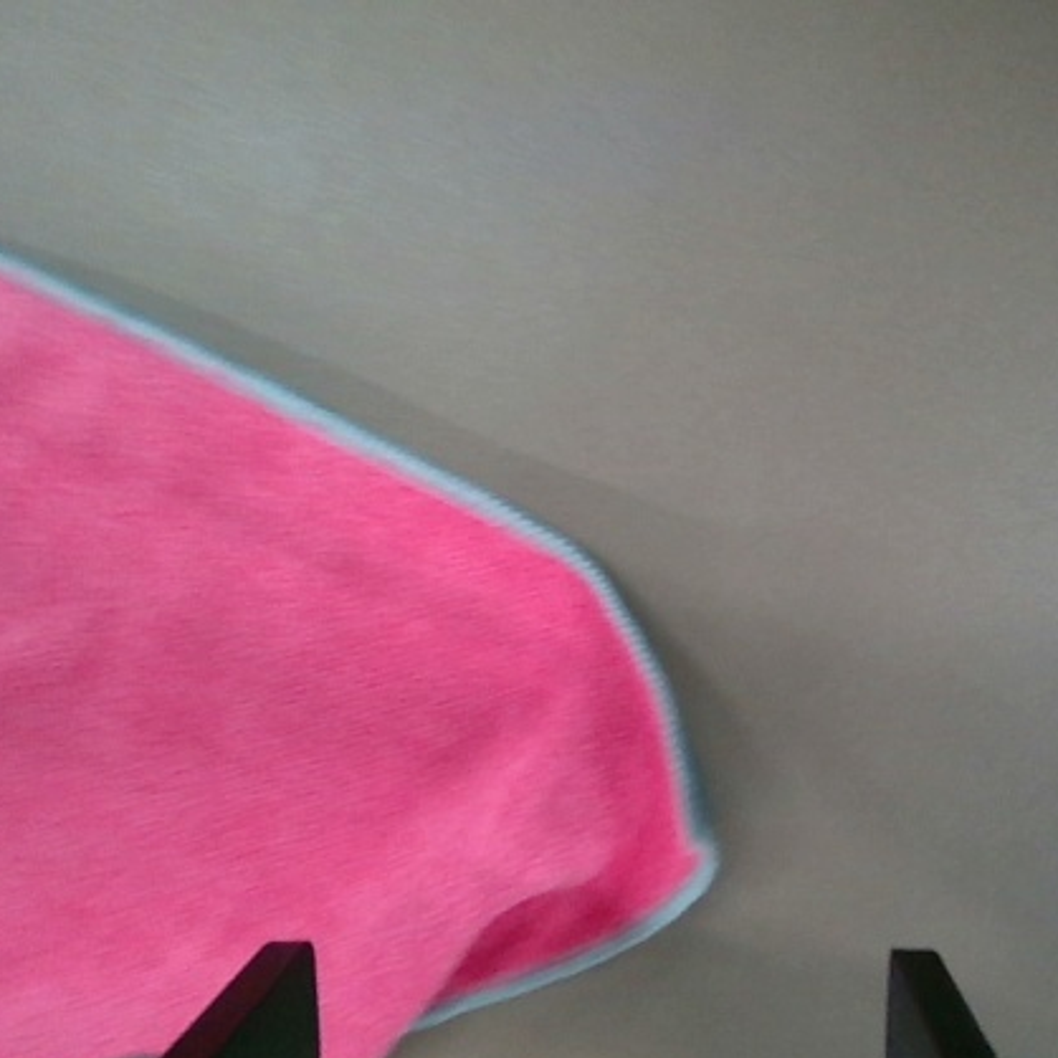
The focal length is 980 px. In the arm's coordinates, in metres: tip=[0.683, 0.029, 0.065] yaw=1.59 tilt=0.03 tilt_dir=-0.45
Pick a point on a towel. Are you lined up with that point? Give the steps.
Towel: at (229, 682)
Going straight down, the gripper lands at: (630, 837)
Error right in the picture ~ -0.090 m
Error up in the picture ~ 0.037 m
Picture right, in the arm's axes = (cos(yaw), sin(yaw)) = (cos(1.59), sin(1.59)) = (-0.019, 1.000)
Picture up, in the arm's axes = (-sin(yaw), cos(yaw)) = (-1.000, -0.019)
Move = error right * picture right + error up * picture up = -0.090 * (-0.019, 1.000) + 0.037 * (-1.000, -0.019) = (-0.035, -0.091) m
Target = tip + move = (0.683, 0.029) + (-0.035, -0.091) = (0.648, -0.062) m
Length of the move = sqrt((-0.035)**2 + (-0.091)**2) = 0.097 m
Lined up (within 0.02 m)? 0.097 >= 0.02, so no
